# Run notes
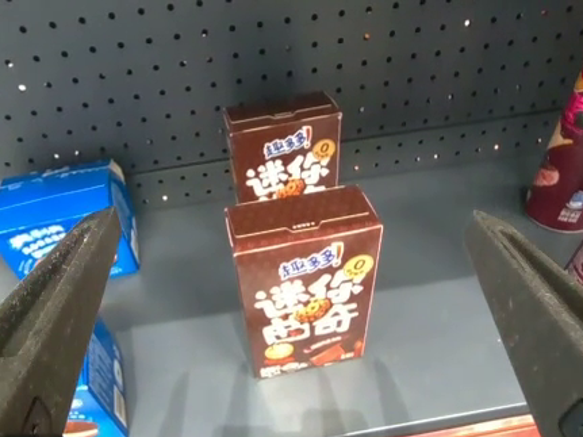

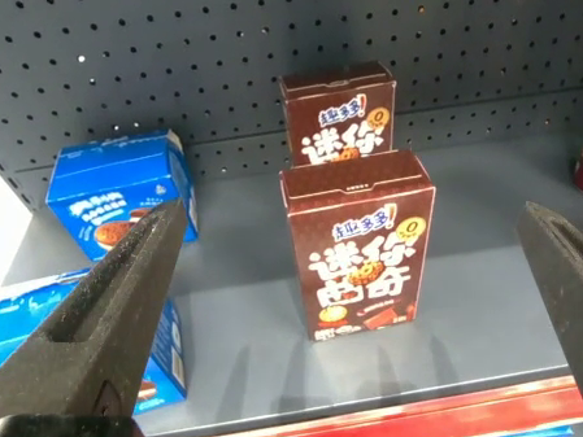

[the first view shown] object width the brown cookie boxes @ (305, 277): 0.096 m
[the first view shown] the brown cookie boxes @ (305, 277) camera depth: 0.300 m
